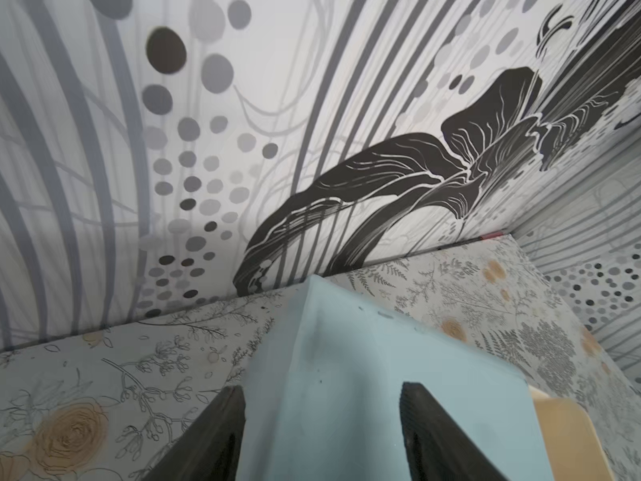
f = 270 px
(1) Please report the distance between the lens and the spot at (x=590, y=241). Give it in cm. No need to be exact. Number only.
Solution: 57
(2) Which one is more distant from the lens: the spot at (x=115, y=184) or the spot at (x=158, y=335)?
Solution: spot at (x=158, y=335)
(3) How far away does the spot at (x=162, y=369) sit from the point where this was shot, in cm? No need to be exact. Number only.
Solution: 22
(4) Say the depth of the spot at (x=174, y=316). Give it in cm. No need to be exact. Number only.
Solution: 25
